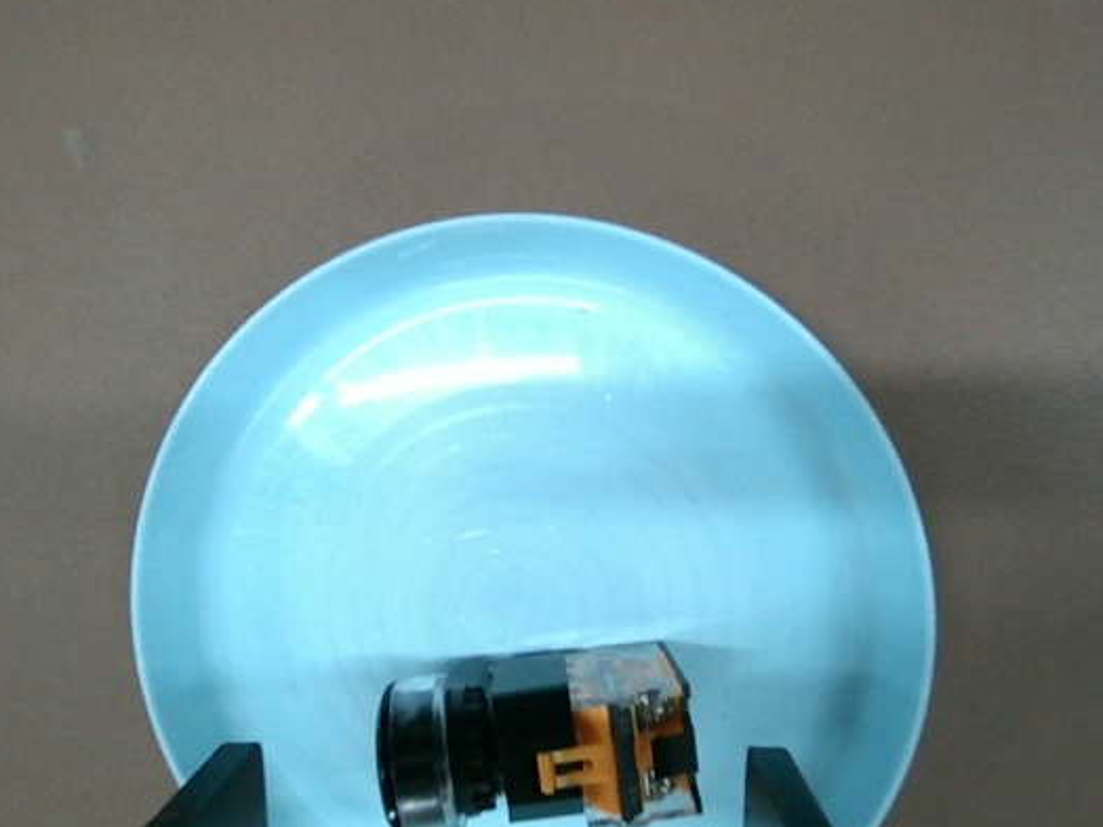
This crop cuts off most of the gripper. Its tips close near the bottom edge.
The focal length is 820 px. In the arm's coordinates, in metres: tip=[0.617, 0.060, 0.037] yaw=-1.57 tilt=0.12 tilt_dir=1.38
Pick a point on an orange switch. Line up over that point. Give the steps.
Orange switch: at (539, 739)
Where the gripper would land: (510, 779)
Gap right in the image ≈ 0.006 m
Gap up in the image ≈ 0.008 m
Image right, in the arm's axes = (cos(yaw), sin(yaw)) = (cos(-1.57), sin(-1.57)) = (0.001, -1.000)
Image up, in the arm's axes = (-sin(yaw), cos(yaw)) = (1.000, 0.001)
Move = gap right * image right + gap up * image up = 0.006 * (0.001, -1.000) + 0.008 * (1.000, 0.001) = (0.008, -0.006) m
Goal = tip + move = (0.617, 0.060) + (0.008, -0.006) = (0.625, 0.054) m
Distance to move = sqrt(0.008^2 + (-0.006)^2) = 0.010 m
Already lined up (within 0.02 m)? 0.010 < 0.02, so yes
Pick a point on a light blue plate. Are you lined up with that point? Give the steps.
Light blue plate: at (510, 436)
Where the gripper would land: (510, 779)
Gap right in the image ≈ -0.003 m
Gap up in the image ≈ 0.072 m
Image right, in the arm's axes = (cos(yaw), sin(yaw)) = (cos(-1.57), sin(-1.57)) = (0.001, -1.000)
Image up, in the arm's axes = (-sin(yaw), cos(yaw)) = (1.000, 0.001)
Move = gap right * image right + gap up * image up = -0.003 * (0.001, -1.000) + 0.072 * (1.000, 0.001) = (0.072, 0.003) m
Goal = tip + move = (0.617, 0.060) + (0.072, 0.003) = (0.689, 0.063) m
Distance to move = sqrt(0.072^2 + 0.003^2) = 0.072 m
Lined up (within 0.02 m)? 0.072 >= 0.02, so no
